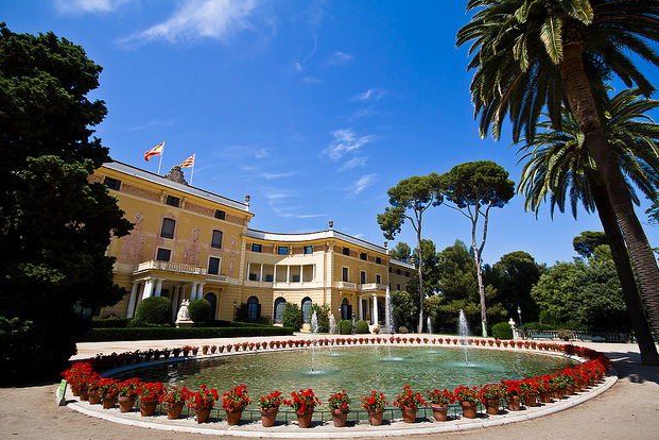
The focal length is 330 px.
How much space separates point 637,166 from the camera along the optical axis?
42.0ft

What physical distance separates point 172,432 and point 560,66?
46.3 feet

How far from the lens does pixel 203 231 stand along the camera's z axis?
109ft

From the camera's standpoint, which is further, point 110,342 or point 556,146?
point 110,342

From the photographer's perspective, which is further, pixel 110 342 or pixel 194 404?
pixel 110 342

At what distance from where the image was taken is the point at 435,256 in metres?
43.6

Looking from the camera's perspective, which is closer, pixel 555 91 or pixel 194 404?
pixel 194 404

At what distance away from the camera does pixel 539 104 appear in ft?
40.1

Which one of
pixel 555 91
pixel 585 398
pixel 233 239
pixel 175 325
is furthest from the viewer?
pixel 233 239

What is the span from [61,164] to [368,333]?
3038 centimetres

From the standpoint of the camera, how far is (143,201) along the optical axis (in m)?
29.0

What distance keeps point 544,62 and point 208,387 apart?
48.7ft

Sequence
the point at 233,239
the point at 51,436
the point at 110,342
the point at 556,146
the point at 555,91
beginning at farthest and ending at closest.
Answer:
the point at 233,239 → the point at 110,342 → the point at 556,146 → the point at 555,91 → the point at 51,436

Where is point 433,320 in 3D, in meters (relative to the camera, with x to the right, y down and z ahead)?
(11.67, 11.28, 36.46)

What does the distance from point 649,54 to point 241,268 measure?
33949 mm

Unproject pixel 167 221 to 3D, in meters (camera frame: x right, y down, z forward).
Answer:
(-15.09, 0.17, 30.57)

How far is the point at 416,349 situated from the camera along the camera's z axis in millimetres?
20926

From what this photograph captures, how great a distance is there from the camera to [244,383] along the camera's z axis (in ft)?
32.7

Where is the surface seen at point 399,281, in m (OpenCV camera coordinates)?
(10.59, 9.27, 49.24)

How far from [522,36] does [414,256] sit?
44.8 meters

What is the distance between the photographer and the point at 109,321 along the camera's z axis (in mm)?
21356

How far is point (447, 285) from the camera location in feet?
114

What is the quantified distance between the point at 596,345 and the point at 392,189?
78.4 ft
